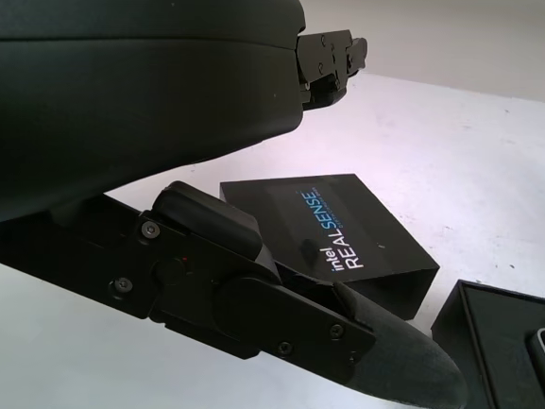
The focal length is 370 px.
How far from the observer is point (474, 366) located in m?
0.15

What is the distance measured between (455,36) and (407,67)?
64mm

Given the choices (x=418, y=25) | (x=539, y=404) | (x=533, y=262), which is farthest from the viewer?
(x=418, y=25)

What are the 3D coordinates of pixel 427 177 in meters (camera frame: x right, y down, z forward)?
(0.132, -0.023, 0.315)

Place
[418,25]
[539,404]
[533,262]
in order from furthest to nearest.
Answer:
[418,25]
[533,262]
[539,404]

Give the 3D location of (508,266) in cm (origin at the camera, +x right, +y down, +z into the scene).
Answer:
(15.7, 4.2, 24.5)

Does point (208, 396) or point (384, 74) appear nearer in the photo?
point (208, 396)

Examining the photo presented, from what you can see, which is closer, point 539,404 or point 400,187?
point 539,404

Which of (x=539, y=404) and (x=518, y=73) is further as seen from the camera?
(x=518, y=73)

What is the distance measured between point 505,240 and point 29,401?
0.30 m

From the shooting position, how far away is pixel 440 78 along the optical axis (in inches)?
19.31

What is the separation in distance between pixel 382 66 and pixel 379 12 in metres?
0.07

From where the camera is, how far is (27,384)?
158 mm

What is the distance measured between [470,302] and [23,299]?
223 mm

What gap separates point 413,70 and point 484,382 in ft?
1.44

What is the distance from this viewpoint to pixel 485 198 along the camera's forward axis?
30.1 cm

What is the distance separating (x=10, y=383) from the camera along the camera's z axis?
15.8 centimetres

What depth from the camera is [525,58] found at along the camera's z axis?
457mm

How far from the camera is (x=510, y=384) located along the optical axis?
145 millimetres

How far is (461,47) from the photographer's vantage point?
465 millimetres

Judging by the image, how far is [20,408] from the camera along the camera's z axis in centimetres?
15.1

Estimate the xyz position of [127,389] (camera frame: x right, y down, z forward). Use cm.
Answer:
(-6.4, 8.1, 16.1)
